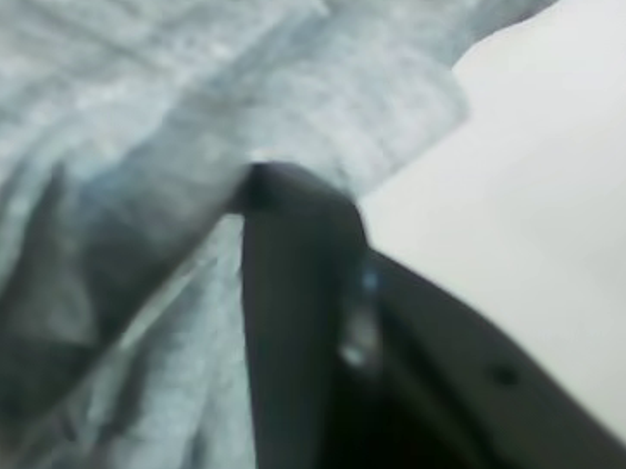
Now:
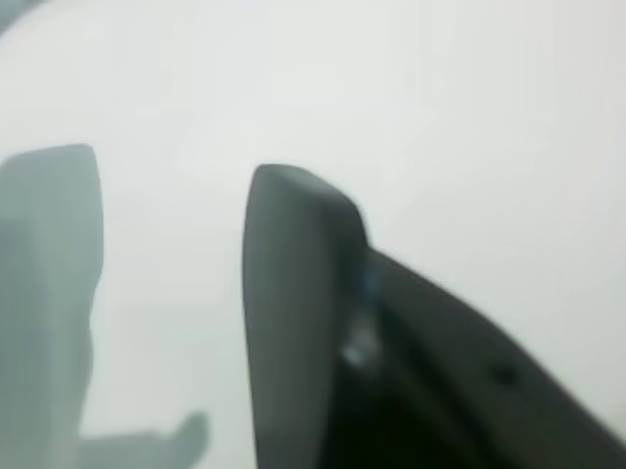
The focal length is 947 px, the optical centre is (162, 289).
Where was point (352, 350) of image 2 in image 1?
on the gripper
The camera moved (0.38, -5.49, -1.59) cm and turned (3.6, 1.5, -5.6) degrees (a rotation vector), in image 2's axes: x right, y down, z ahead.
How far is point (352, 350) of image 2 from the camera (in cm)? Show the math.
Match in image 1: it moves with the camera, so can't triangulate
Depth by eye ≈ 8.2 cm
